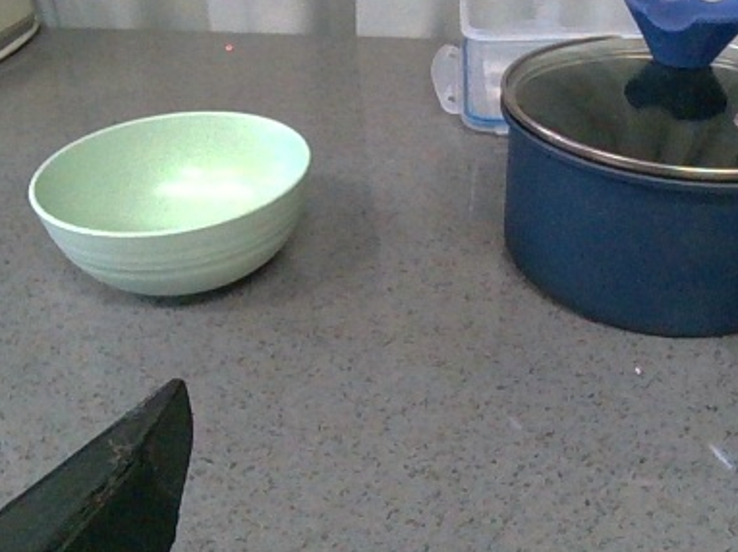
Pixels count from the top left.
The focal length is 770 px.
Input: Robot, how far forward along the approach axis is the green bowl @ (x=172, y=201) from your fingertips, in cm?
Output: 31.4 centimeters
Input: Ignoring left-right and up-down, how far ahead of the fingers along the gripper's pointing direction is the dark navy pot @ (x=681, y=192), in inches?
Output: 8.1 inches
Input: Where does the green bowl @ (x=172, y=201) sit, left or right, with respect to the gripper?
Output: Left
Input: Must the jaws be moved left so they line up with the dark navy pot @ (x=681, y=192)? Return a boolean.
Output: False
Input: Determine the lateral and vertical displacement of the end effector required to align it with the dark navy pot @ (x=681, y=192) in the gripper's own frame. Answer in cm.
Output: Right: 9.5 centimeters, down: 7.6 centimeters
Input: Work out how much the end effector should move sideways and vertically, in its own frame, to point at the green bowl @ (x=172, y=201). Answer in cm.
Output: Left: 15.7 centimeters, down: 13.8 centimeters
